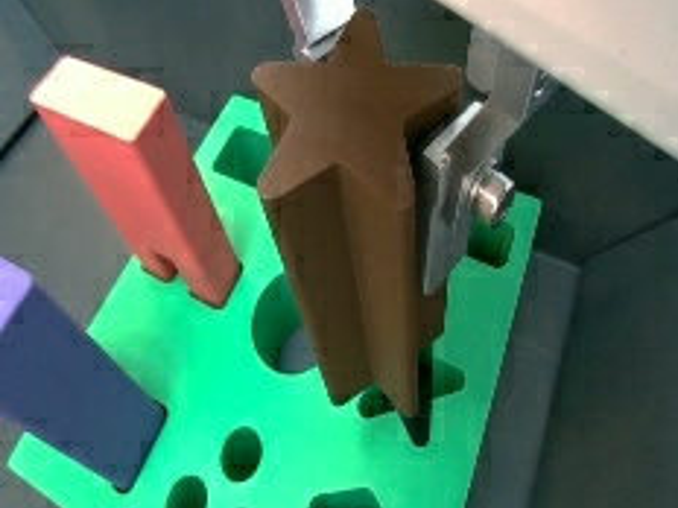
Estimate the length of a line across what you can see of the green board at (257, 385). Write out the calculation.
Actual span ≈ 23.0 cm
Edges: (91, 327), (474, 461)
Span in the image = √((474 - 91)² + (461 - 327)²) = 406 px
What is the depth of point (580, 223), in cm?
29.7
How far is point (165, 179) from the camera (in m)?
0.207
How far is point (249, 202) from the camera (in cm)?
29.9
